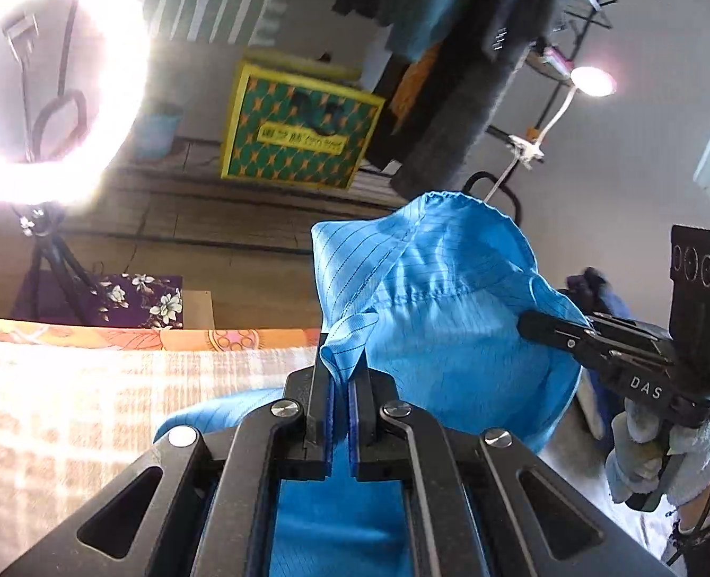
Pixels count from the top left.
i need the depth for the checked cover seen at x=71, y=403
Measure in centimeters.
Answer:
19.2
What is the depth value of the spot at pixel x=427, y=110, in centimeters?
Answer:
67.9
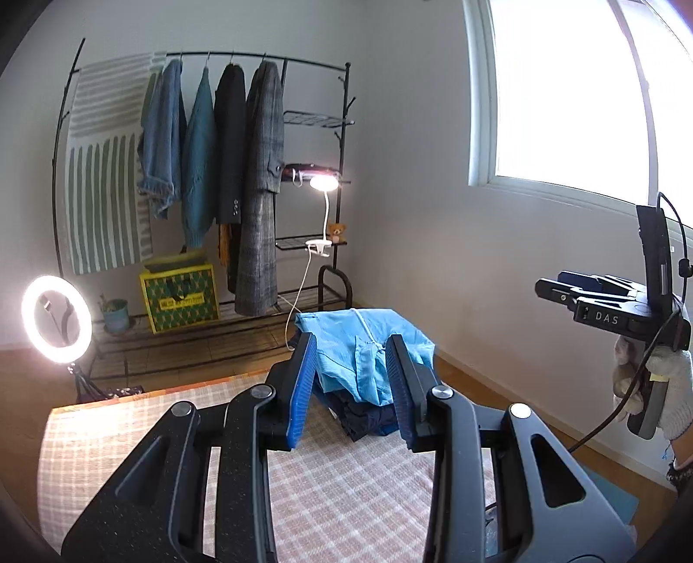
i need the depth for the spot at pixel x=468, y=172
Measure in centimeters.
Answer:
107.5
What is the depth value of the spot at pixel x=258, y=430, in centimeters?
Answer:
6.6
